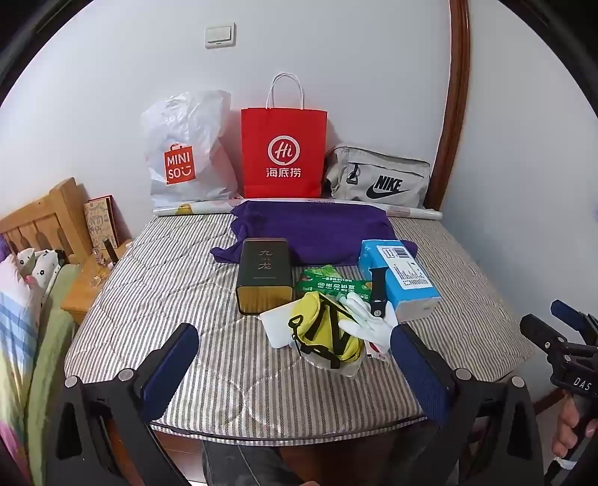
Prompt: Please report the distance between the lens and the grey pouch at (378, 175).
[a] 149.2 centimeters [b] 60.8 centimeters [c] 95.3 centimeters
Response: [b] 60.8 centimeters

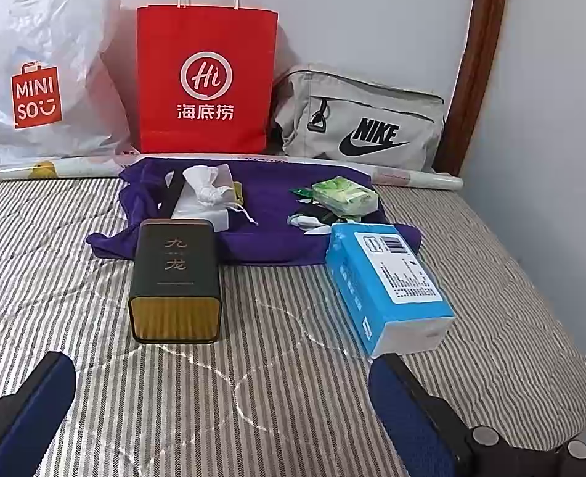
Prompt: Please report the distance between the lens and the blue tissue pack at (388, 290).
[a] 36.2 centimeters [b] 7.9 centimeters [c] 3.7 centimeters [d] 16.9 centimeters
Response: [a] 36.2 centimeters

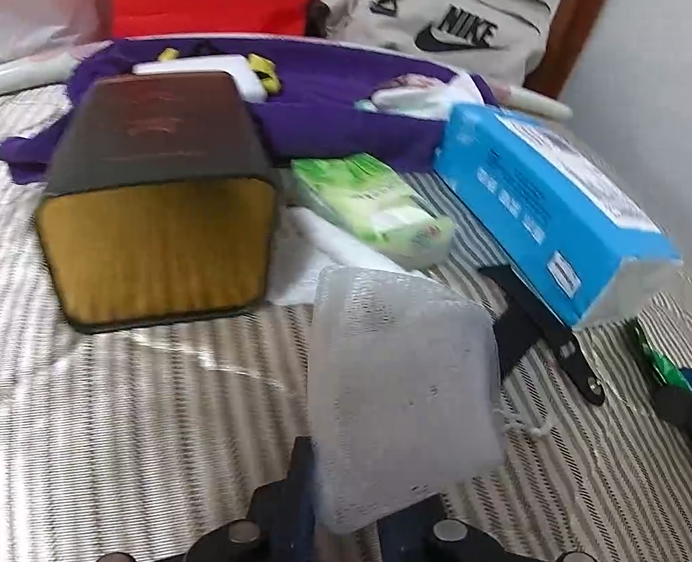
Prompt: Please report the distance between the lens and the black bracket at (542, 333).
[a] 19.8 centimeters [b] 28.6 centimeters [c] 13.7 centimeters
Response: [a] 19.8 centimeters

